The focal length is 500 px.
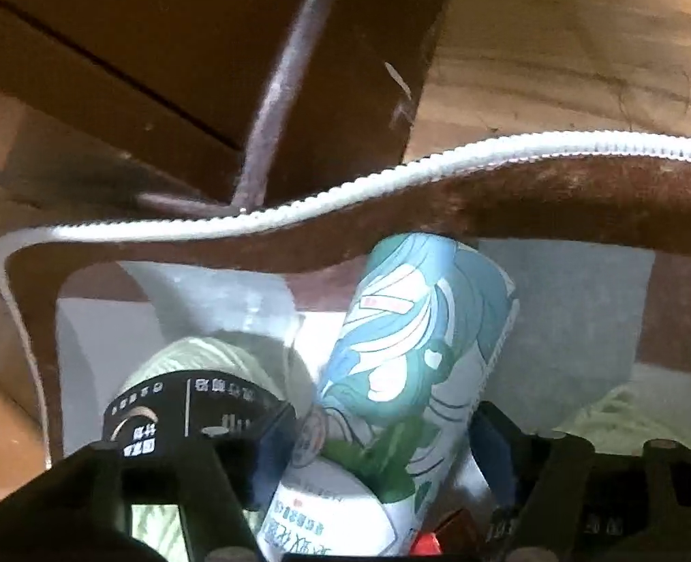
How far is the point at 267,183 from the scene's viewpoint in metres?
0.15

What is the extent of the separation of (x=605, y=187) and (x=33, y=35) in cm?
16.5

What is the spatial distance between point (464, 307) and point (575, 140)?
0.220 ft

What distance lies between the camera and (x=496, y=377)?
0.595 feet

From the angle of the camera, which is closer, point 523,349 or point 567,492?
point 567,492

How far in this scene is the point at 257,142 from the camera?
0.15 m

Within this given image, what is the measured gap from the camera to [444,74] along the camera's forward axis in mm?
222

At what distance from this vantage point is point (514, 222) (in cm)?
17.1

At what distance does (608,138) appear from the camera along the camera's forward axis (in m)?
0.14

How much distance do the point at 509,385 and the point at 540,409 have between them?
0.01m

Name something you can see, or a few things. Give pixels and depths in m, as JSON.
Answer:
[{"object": "wooden floor", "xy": [626, 51], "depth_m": 0.184}]

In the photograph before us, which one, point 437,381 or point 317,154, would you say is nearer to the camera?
point 437,381

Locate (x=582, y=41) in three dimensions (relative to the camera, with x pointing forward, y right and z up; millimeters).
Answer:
(194, 102, 107)

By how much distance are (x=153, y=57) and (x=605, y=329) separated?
0.16m

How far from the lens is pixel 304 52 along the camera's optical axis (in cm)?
15.4

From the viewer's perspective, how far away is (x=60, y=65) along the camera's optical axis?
92mm

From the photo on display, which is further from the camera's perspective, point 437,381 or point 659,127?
point 659,127

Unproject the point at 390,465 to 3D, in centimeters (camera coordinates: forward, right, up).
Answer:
(11.4, 1.0, -4.2)
